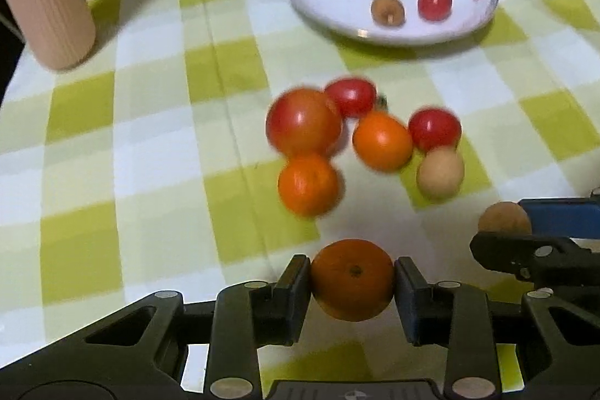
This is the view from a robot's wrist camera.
[request] Real dimensions only: which is smaller, the big tomato at column 302, row 124 or the cherry tomato at column 431, row 126?
[reply] The cherry tomato.
[request] Imagine sliding the big tomato at column 302, row 124 to where the small orange fruit at column 351, row 272 is: how far left/right, up/down and forward/back does it go, by the camera's axes? Give it in centimeters.
[reply] Right by 2.7 cm, then down by 6.0 cm, then back by 7.7 cm.
[request] Which horizontal direction does the cherry tomato at column 431, row 126 take toward the big tomato at column 302, row 124 in this image, right or left?
[reply] Left.
[request] To reach the small orange fruit at column 351, row 272, which is stationary, would the cherry tomato at column 431, row 126 move closer to the camera or farther from the camera?
[reply] Closer.
